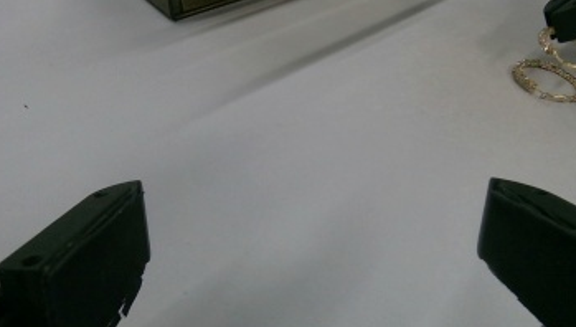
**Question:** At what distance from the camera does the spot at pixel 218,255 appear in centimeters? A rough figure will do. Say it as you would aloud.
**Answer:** fourteen centimetres

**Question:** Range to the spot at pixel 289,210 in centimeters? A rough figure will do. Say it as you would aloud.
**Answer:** fifteen centimetres

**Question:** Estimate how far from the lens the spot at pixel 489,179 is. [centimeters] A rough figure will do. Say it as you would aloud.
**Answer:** eighteen centimetres

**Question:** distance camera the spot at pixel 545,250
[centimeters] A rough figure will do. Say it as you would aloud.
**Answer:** seven centimetres

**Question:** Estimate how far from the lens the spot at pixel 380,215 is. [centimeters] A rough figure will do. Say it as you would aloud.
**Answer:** sixteen centimetres

